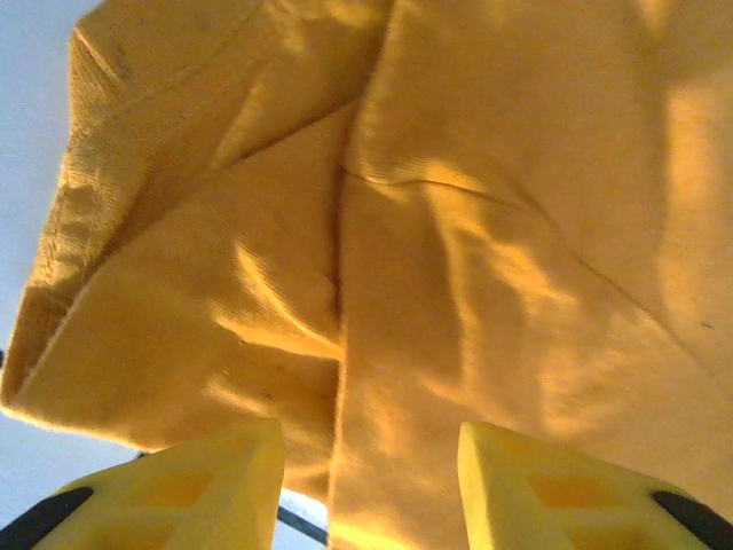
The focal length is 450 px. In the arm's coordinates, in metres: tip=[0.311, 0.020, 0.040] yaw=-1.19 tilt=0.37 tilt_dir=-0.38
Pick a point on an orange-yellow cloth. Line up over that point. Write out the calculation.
Orange-yellow cloth: at (372, 224)
Going straight down, the gripper lands at: (352, 404)
Error right in the image ≈ 0.007 m
Error up in the image ≈ 0.044 m
Image right, in the arm's axes = (cos(yaw), sin(yaw)) = (cos(-1.19), sin(-1.19)) = (0.372, -0.928)
Image up, in the arm's axes = (-sin(yaw), cos(yaw)) = (0.928, 0.372)
Move = error right * image right + error up * image up = 0.007 * (0.372, -0.928) + 0.044 * (0.928, 0.372) = (0.043, 0.010) m
Goal = tip + move = (0.311, 0.020) + (0.043, 0.010) = (0.354, 0.030) m
Length of the move = sqrt(0.043^2 + 0.010^2) = 0.044 m
Lined up before moving (within 0.02 m)? 0.044 >= 0.02, so no
